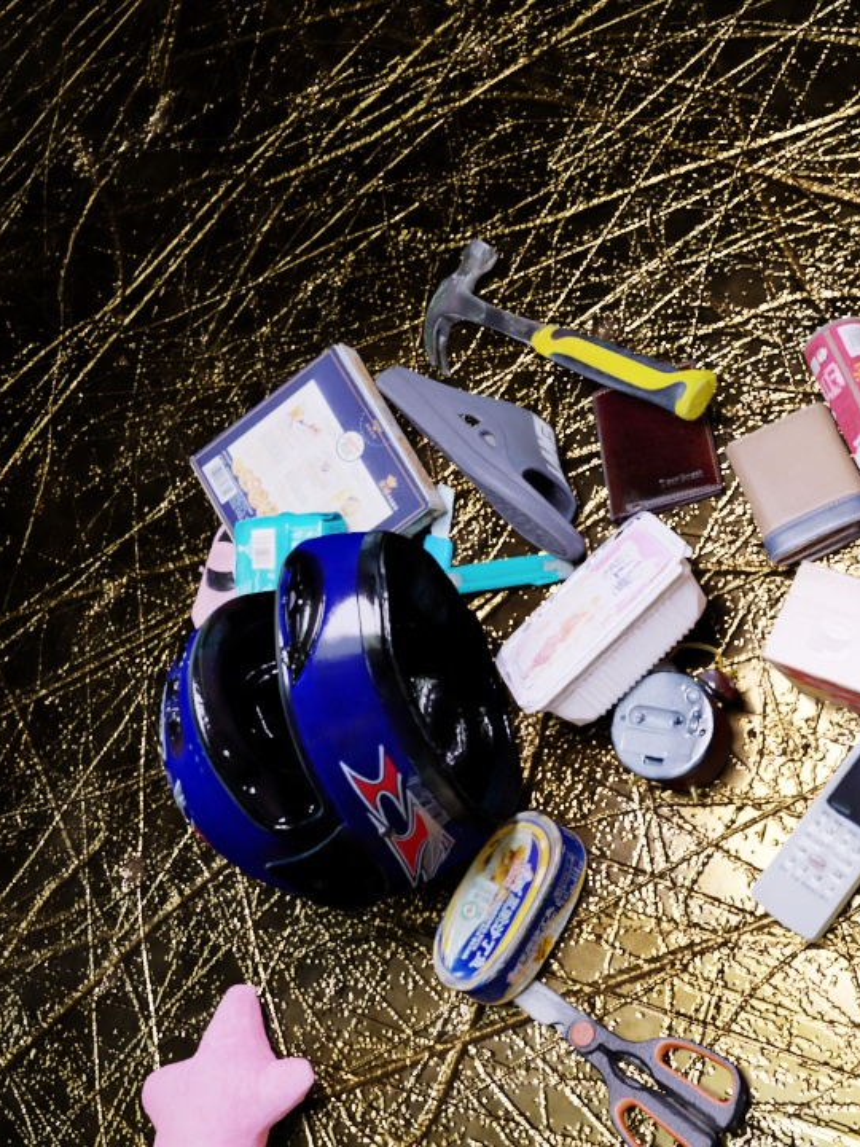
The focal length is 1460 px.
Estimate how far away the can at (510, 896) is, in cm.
111.2
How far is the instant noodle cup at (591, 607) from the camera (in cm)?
112.8
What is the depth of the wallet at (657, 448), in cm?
121.5
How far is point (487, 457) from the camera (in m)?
1.198
